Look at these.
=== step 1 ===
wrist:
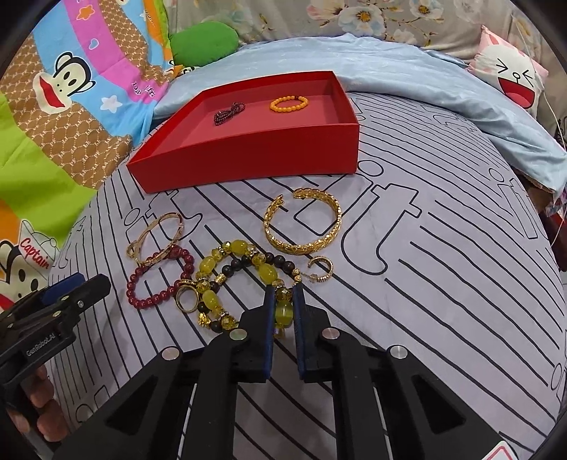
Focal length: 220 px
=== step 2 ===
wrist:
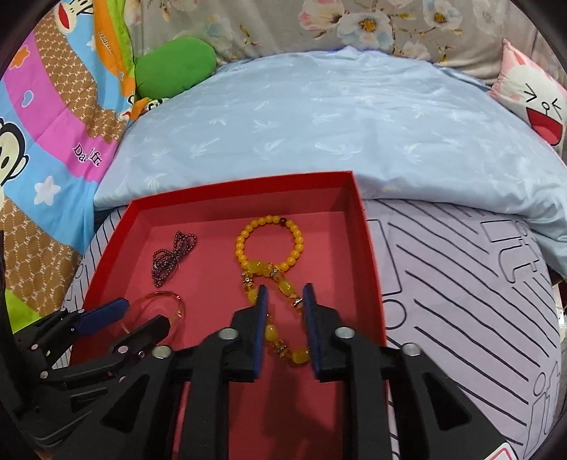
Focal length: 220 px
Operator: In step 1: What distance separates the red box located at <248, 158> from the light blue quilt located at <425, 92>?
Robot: 0.355 metres
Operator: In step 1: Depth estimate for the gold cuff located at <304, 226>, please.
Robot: 0.165 metres
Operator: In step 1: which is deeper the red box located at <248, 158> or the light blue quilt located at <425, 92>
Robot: The light blue quilt
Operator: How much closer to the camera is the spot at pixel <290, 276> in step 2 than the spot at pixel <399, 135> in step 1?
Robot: 0.044 metres
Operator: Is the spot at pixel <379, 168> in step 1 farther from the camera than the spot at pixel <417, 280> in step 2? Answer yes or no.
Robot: Yes
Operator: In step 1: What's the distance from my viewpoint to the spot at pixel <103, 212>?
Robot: 0.236 metres
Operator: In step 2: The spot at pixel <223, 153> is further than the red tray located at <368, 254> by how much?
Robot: 0.122 metres
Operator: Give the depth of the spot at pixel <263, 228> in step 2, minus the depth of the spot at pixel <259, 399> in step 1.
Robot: 0.109 metres
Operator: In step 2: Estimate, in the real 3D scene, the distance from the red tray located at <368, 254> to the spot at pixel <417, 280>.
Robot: 0.065 metres
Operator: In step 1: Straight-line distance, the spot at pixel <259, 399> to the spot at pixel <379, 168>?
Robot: 0.212 metres
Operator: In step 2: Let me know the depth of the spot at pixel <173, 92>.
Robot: 0.592 metres
